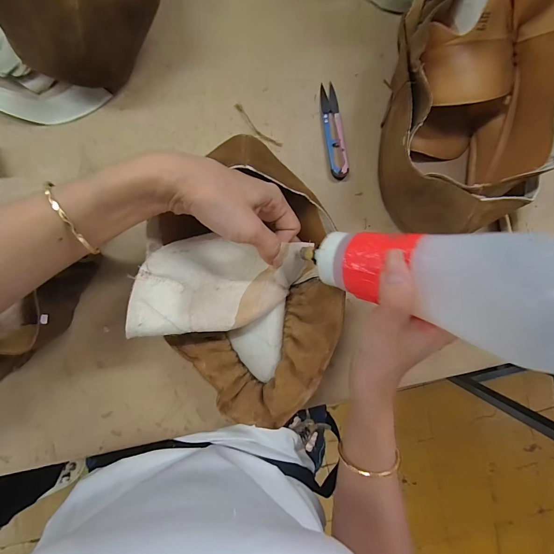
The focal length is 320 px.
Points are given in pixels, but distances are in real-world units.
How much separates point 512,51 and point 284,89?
0.215 metres

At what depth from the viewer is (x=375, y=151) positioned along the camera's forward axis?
348 millimetres

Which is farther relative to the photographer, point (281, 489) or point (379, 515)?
point (281, 489)

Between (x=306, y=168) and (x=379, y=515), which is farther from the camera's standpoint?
(x=306, y=168)

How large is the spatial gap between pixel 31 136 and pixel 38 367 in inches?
8.82

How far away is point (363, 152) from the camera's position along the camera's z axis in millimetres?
349

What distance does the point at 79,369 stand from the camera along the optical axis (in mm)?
322

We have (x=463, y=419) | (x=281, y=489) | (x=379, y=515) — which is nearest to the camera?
(x=379, y=515)

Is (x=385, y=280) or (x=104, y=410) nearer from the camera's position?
(x=385, y=280)

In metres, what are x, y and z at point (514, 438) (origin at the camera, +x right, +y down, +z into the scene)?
(0.874, 0.597, 1.194)

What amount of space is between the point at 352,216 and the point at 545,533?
5.519 ft

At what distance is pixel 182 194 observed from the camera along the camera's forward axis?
0.712ft

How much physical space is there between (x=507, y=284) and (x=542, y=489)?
1.613m

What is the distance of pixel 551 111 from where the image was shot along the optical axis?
0.272m

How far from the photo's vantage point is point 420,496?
1.187 meters

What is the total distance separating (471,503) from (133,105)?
1.566 metres

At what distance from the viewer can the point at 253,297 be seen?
28.9 centimetres

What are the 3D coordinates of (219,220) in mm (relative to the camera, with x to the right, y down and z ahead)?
(-40, -40, 227)

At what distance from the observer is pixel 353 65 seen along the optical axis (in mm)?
346

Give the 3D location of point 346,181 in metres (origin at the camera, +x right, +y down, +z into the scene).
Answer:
(0.076, -0.103, 0.351)

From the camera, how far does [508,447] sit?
119.1 centimetres

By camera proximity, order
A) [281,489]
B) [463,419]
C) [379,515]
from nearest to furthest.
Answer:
[379,515] → [281,489] → [463,419]

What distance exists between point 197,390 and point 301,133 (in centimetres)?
29.1
